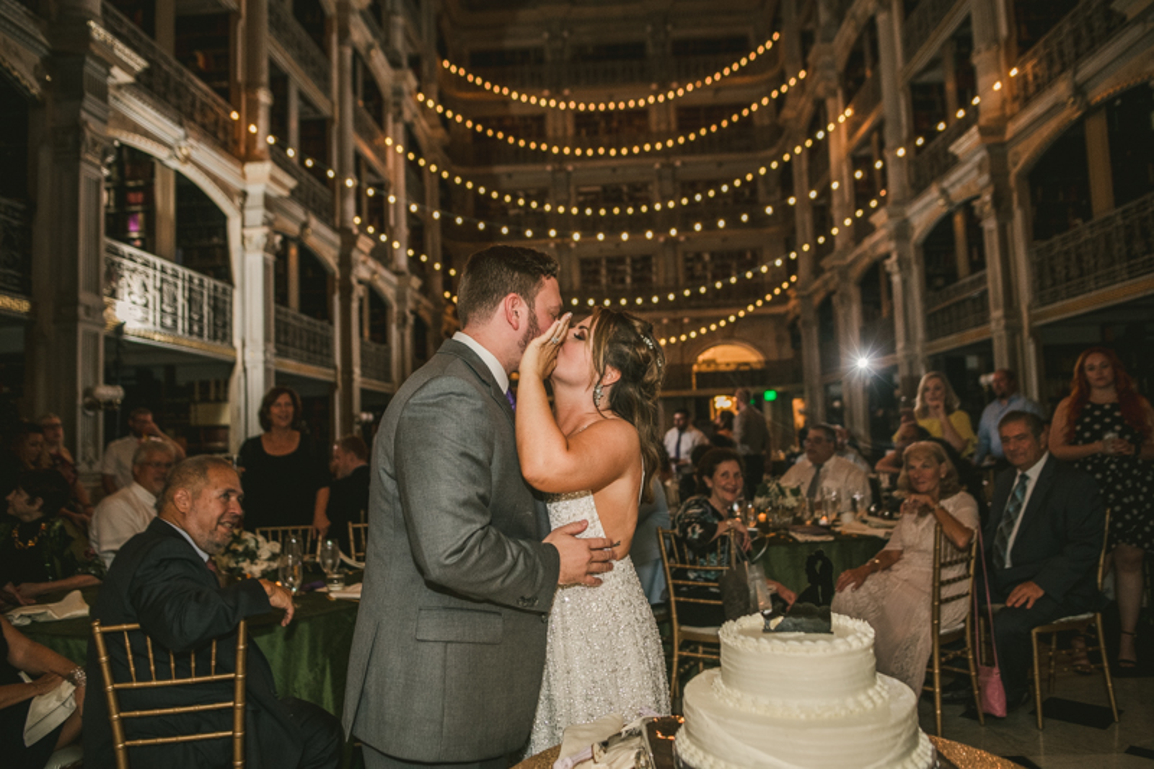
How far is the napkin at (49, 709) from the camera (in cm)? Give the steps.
Opposite edges: (71, 682), (25, 746)
Real span ≈ 26.2 cm
Span in pixels = sqrt((71 - 25)^2 + (746 - 682)^2) = 79 px
Focal length ≈ 760 px
Depth = focal length * real span / span in pixels = 760 * 26.2 / 79 = 252.1 cm
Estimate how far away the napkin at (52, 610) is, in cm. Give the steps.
Opposite edges: (6, 615), (85, 602)
Real span ≈ 33.3 cm
Span in pixels = sqrt((85 - 6)^2 + (615 - 602)^2) = 80 px
Depth = focal length * real span / span in pixels = 760 * 33.3 / 80 = 316.3 cm
